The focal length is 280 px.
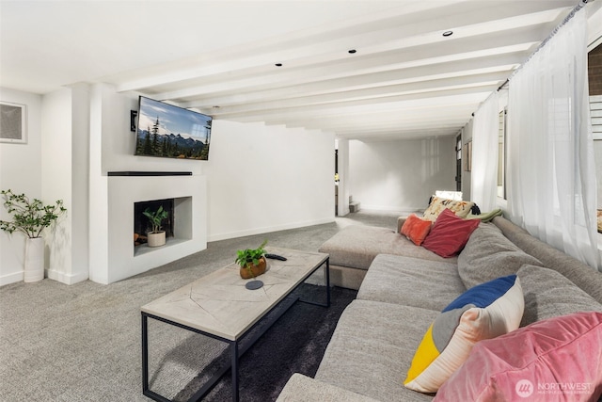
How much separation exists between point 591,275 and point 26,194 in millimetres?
4734

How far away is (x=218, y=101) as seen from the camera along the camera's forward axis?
148 inches

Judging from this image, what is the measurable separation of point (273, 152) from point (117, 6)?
4.05 metres

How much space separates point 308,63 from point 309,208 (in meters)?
4.04

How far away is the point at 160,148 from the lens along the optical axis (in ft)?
11.3

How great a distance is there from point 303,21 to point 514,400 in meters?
2.10

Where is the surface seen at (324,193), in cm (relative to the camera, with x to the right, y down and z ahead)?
(55, -18, 652)

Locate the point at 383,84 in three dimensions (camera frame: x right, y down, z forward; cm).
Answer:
(88, -124, 293)

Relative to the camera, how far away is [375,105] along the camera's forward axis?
12.8 feet

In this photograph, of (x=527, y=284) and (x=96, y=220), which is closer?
(x=527, y=284)

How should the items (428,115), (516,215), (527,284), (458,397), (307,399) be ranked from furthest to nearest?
(428,115), (516,215), (527,284), (307,399), (458,397)

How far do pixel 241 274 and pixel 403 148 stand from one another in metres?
7.74

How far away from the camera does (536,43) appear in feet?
6.94

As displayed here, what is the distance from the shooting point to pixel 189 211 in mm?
4051

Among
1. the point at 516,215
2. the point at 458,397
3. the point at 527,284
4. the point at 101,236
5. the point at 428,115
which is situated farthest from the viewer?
the point at 428,115

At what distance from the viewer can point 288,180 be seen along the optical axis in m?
5.94

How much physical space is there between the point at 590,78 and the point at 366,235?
2109 mm

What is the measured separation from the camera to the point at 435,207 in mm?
3477

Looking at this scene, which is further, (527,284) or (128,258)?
(128,258)

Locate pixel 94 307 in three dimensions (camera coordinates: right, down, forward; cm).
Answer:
(-184, 95, 245)

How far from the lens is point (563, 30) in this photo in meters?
1.67

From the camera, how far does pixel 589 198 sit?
1.47 meters

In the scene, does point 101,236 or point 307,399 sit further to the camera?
point 101,236
